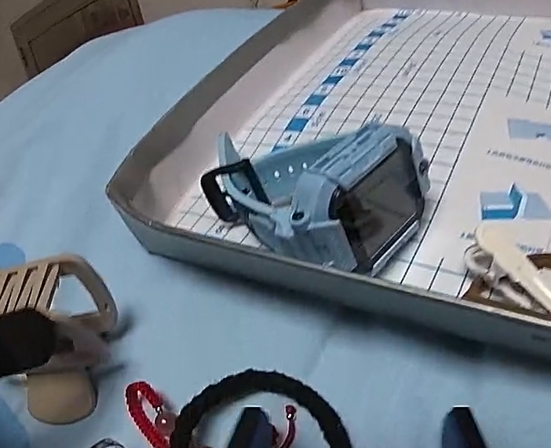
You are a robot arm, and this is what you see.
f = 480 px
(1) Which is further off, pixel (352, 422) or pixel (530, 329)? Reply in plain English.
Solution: Between pixel (530, 329) and pixel (352, 422), the one that lies farther from the camera is pixel (352, 422).
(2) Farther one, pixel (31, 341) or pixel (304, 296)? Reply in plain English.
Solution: Of the pair pixel (31, 341) and pixel (304, 296), the one farther out is pixel (304, 296).
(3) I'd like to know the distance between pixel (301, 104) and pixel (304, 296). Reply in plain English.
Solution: The distance from pixel (301, 104) to pixel (304, 296) is 118 mm.
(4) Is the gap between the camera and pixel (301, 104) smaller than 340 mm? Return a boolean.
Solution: true
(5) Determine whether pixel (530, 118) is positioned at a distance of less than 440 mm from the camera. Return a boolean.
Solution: true
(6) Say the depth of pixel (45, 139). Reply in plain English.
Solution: The distance between the camera and pixel (45, 139) comes out to 284 mm.
